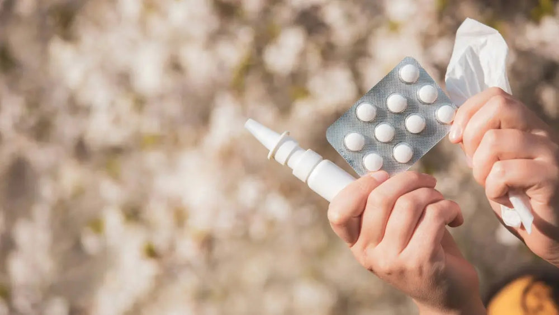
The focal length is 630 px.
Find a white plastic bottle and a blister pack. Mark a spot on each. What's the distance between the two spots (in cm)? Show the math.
White plastic bottle: pixel (302, 161), depth: about 34.2 cm
Blister pack: pixel (394, 122), depth: about 35.7 cm
Difference across the image: about 5.8 cm
Depth difference = 35.7 - 34.2 = 1.5 cm
Straight-line distance = sqrt(difference across the image^2 + depth difference^2) = sqrt(5.8^2 + 1.5^2) = 6.0 cm
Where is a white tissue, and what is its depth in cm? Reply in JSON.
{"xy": [478, 77], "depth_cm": 36.2}
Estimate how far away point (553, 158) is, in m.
0.330
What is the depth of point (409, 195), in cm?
32.6
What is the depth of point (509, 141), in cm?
32.1
